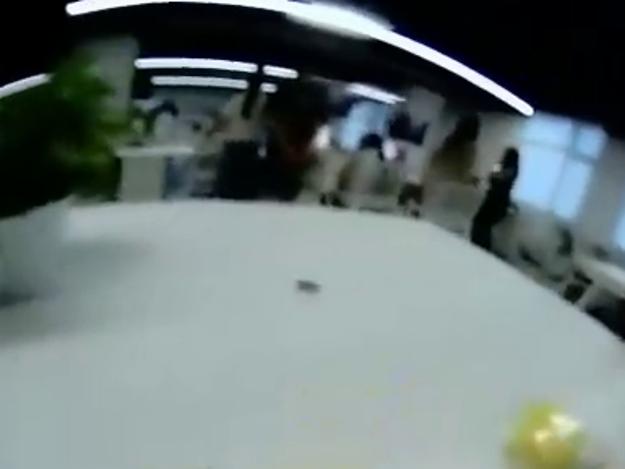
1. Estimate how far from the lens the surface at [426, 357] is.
Around 14.9 inches.
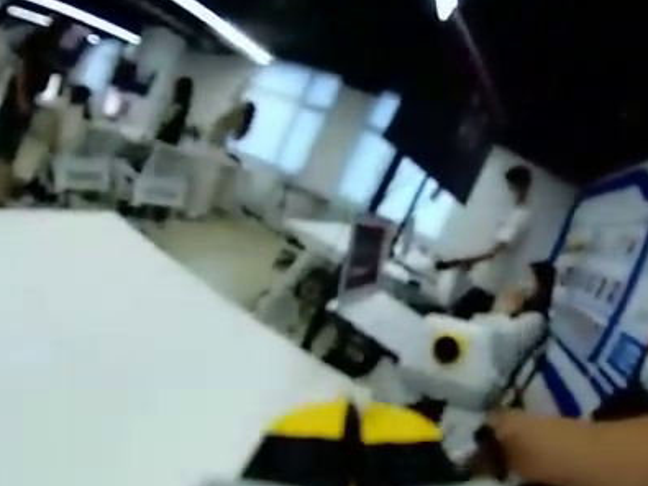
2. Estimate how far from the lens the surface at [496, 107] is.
Around 36.4 inches.
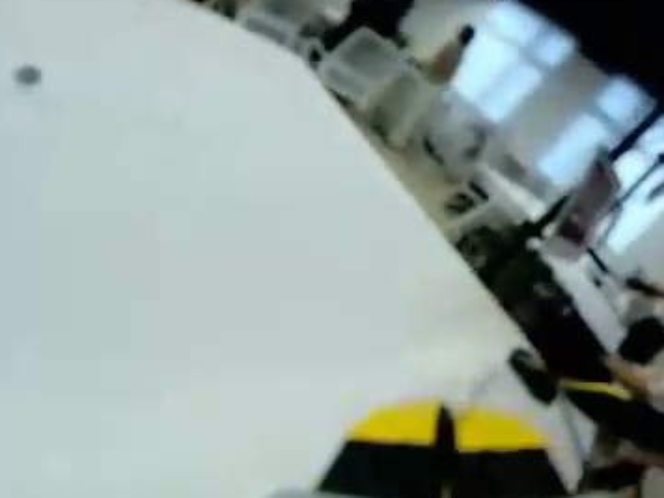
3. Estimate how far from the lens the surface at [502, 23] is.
Around 153.2 inches.
